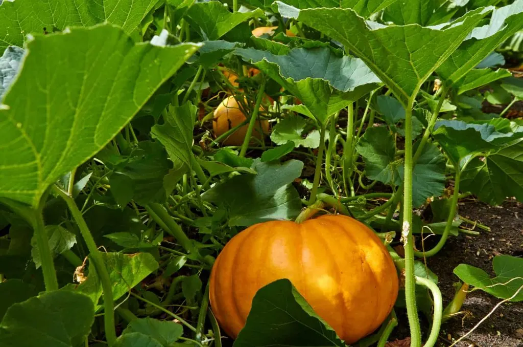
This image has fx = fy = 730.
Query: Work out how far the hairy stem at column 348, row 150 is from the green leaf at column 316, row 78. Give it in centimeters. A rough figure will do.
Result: about 37 centimetres
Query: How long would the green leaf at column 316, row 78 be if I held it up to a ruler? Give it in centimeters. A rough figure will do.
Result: about 30 centimetres
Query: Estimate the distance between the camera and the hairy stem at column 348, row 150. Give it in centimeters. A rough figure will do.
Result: about 185 centimetres
